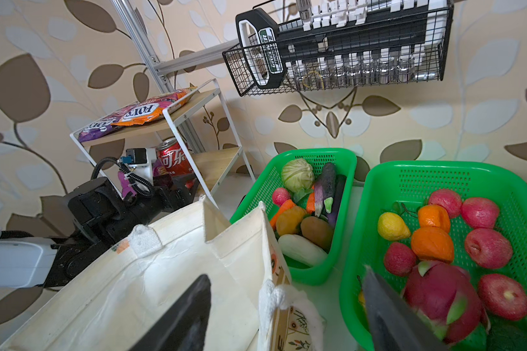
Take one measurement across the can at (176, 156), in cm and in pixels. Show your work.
True size ~ 5.2 cm
Opposite edges: (163, 164), (184, 153)
Size in pixels = sqrt((184 - 163)**2 + (164 - 153)**2) = 24 px
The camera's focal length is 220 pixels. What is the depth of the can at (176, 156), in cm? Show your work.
Distance = focal length * true size / size in pixels = 220 * 5.2 / 24 = 47.7 cm
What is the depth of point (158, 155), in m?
0.511
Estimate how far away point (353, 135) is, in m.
0.589
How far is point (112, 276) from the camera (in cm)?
26.8
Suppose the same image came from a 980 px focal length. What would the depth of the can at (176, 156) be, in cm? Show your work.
Distance = focal length * true size / size in pixels = 980 * 5.2 / 24 = 212.3 cm
